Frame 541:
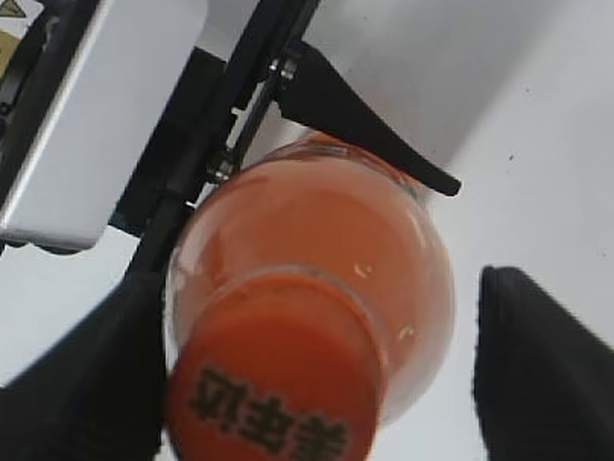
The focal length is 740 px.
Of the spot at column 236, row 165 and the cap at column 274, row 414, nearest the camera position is the cap at column 274, row 414.
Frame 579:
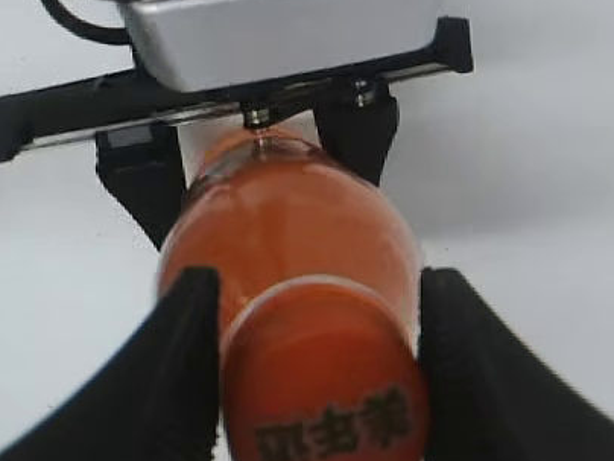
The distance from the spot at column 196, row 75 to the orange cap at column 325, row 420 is 0.093m.
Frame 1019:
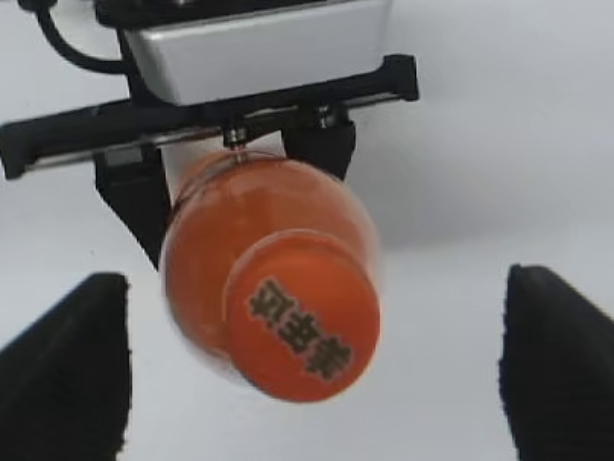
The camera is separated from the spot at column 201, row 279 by 0.183m.
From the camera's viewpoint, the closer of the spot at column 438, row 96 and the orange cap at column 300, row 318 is the orange cap at column 300, row 318.
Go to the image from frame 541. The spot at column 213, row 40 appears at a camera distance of 0.331m.
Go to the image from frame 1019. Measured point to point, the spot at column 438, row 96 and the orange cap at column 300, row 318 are 0.267m apart.
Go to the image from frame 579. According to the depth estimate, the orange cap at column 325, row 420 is 0.105m from the camera.
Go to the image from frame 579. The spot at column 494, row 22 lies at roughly 0.338m from the camera.
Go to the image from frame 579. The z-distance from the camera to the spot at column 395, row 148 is 0.344m.
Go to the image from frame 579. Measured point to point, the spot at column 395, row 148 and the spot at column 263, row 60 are 0.182m apart.
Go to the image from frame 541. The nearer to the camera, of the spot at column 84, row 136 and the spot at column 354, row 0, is the spot at column 84, row 136.
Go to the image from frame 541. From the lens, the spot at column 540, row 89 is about 0.318m away.
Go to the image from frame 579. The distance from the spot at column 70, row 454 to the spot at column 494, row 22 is 0.309m.
